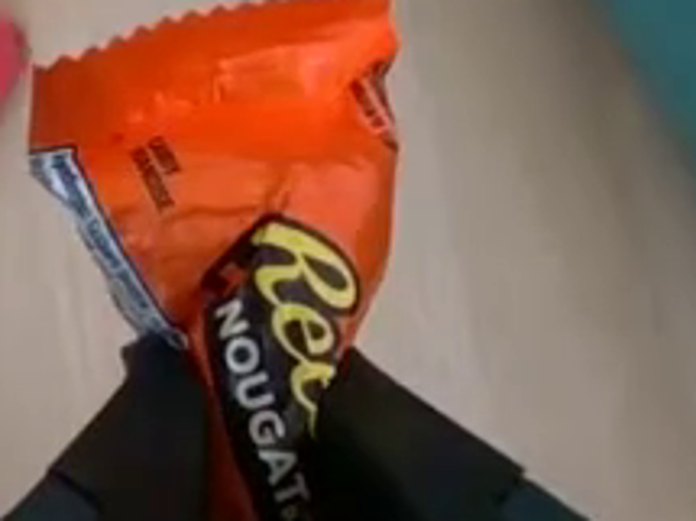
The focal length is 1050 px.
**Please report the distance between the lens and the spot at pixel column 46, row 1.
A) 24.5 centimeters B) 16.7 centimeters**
A)

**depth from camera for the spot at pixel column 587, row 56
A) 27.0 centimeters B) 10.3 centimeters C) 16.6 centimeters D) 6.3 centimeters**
A)

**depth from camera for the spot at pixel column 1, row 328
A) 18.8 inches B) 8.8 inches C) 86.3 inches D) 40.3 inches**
B)

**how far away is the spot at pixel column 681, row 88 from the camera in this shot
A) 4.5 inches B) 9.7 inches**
B)

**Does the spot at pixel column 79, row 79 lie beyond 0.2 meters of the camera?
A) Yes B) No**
B)

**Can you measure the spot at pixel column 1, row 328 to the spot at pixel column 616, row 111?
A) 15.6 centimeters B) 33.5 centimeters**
A)

